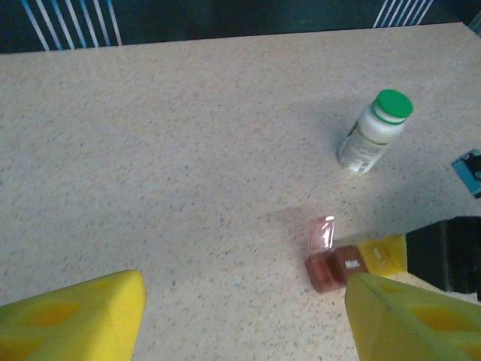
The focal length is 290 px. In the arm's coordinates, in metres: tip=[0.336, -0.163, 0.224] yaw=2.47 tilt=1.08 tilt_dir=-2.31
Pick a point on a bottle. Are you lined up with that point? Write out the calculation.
Bottle: pixel (379, 123)
Spot straight below the gripper: (214, 346)
Offset right in the image ≈ 0.164 m
Offset up in the image ≈ 0.210 m
Image right, in the arm's axes = (cos(yaw), sin(yaw)) = (cos(2.47), sin(2.47)) = (-0.783, 0.622)
Image up, in the arm's axes = (-sin(yaw), cos(yaw)) = (-0.622, -0.783)
Move = offset right × image right + offset up × image up = 0.164 × (-0.783, 0.622) + 0.210 × (-0.622, -0.783) = (-0.259, -0.062) m
Goal = tip + move = (0.336, -0.163) + (-0.259, -0.062) = (0.077, -0.225) m
Length of the move = √((-0.259)² + (-0.062)²) = 0.266 m
Lined up (within 0.02 m)? 0.266 ≥ 0.02, so no
